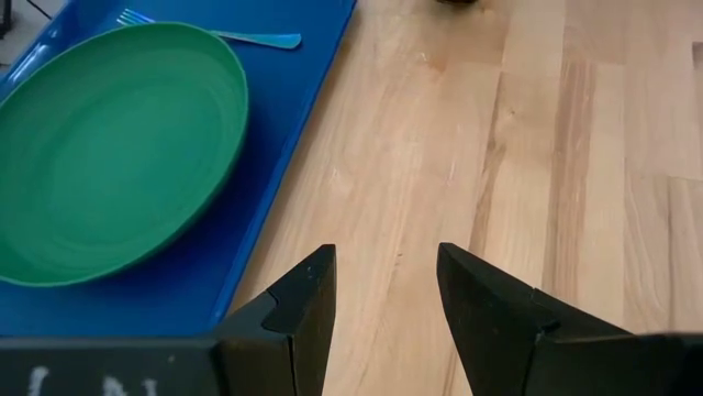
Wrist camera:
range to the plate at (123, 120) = 34 centimetres
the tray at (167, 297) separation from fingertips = 22 centimetres
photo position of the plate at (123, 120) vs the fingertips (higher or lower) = higher
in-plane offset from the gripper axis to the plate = 23 centimetres to the left, then 1 centimetre up
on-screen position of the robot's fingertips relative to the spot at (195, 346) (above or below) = above
